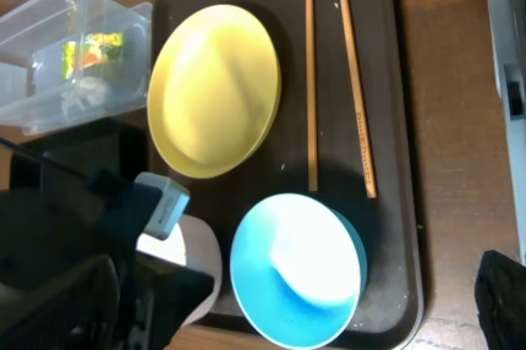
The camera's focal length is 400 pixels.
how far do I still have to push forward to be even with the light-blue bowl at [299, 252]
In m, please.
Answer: 0.213
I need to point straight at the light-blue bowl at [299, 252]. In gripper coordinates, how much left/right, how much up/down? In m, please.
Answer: right 0.008, down 0.168
